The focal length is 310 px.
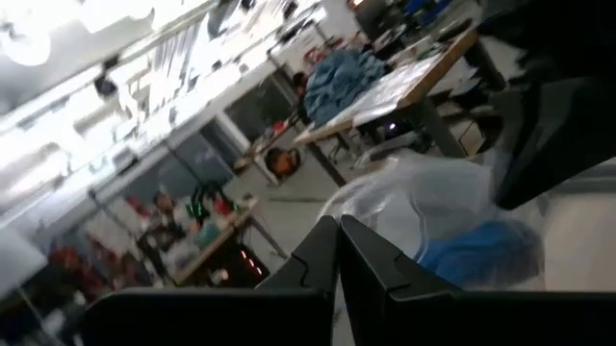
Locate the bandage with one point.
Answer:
(477, 252)

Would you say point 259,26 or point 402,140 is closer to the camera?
point 402,140

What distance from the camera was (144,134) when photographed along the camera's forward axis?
13.985 ft

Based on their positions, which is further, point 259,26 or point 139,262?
point 259,26

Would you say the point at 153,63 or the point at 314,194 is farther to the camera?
the point at 314,194

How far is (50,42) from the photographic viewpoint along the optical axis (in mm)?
2548

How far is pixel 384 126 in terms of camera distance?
297.9 centimetres

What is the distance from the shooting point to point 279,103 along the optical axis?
17.922 ft

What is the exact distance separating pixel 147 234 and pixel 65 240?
118.0cm

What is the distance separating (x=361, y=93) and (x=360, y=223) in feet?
6.851

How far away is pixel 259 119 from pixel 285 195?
1386 millimetres

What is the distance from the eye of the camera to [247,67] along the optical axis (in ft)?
16.449

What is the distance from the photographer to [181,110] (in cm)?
451.1

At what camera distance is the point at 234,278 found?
3.176 metres

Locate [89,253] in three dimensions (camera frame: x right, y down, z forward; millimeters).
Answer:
(-2600, 916, 3643)

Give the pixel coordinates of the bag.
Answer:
[423,196]

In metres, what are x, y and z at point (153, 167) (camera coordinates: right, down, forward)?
(-2.247, -0.116, 4.453)

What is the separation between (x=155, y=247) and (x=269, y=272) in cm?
122.8

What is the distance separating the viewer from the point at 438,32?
1.932m
